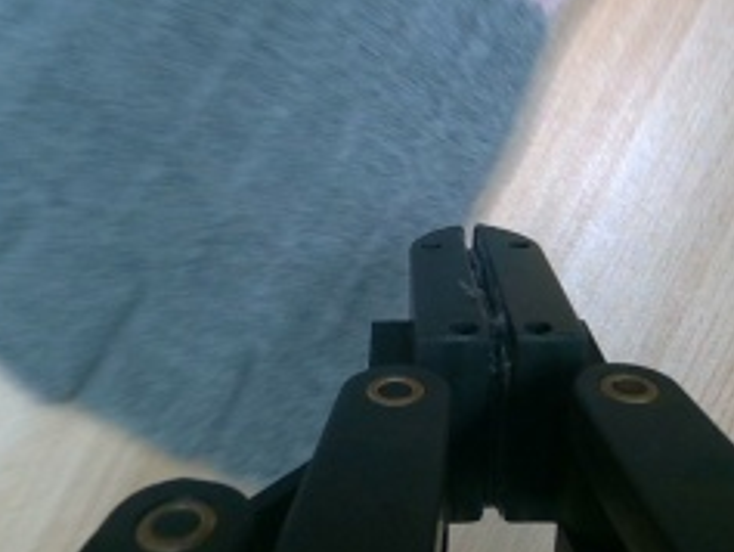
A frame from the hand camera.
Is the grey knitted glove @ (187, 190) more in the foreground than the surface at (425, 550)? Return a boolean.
False

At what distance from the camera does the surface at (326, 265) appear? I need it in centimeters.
Roughly 11.9cm.

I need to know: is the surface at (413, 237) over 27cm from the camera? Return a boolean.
False

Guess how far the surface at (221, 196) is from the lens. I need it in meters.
Roughly 0.118m.

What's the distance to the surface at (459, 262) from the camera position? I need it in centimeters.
Roughly 9.8cm.

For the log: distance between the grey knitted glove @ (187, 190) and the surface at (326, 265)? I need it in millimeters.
Roughly 27mm.

